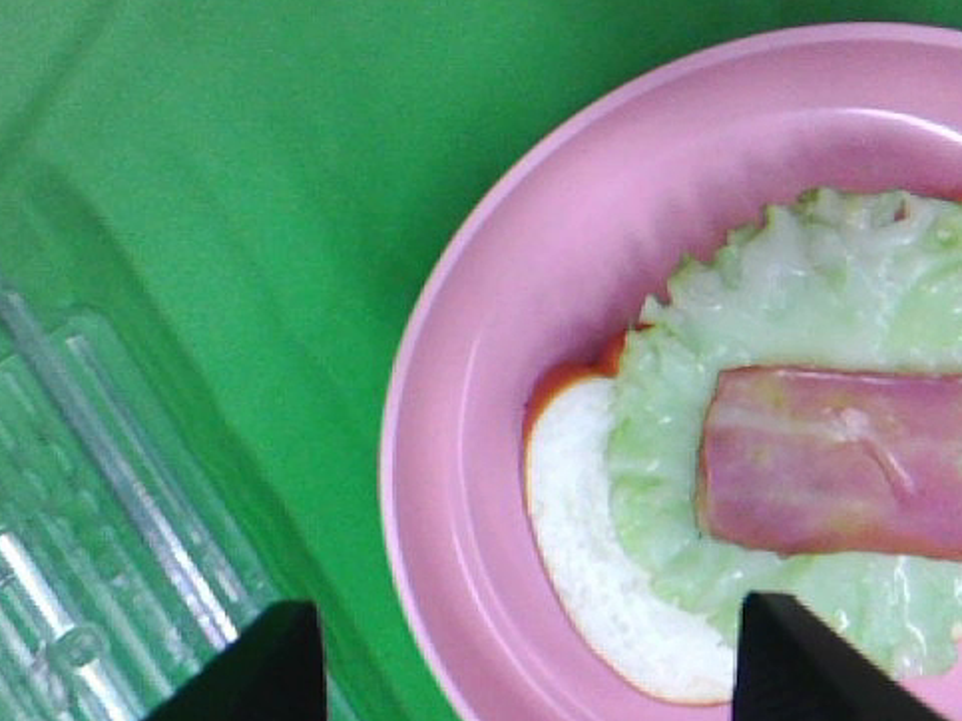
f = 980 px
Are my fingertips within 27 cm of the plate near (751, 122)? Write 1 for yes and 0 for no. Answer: 1
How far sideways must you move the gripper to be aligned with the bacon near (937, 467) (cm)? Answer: Right: 9.6 cm
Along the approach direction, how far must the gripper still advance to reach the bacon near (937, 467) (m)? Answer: 0.103 m
